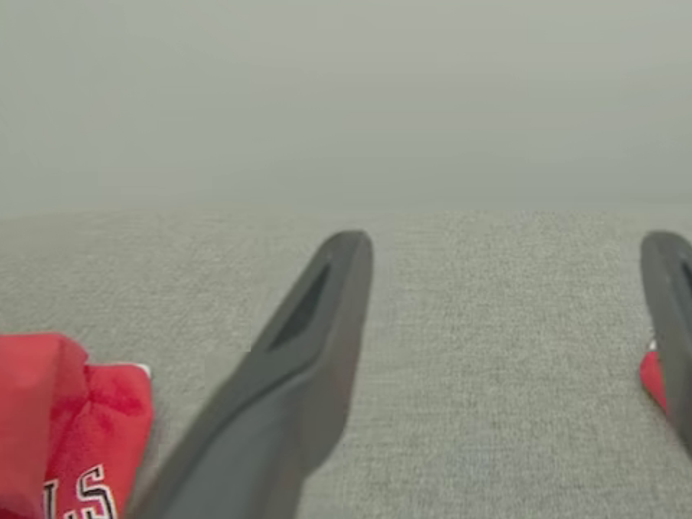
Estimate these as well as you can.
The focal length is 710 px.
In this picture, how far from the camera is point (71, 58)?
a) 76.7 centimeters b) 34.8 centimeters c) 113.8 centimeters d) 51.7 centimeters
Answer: a)
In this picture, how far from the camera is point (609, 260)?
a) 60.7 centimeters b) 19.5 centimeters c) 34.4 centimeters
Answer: c)
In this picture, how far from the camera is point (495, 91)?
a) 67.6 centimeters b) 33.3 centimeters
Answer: a)
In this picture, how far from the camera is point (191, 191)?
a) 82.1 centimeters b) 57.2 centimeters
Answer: a)
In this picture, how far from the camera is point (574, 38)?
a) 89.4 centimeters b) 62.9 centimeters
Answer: b)
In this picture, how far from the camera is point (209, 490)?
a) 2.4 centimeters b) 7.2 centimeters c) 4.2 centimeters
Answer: b)
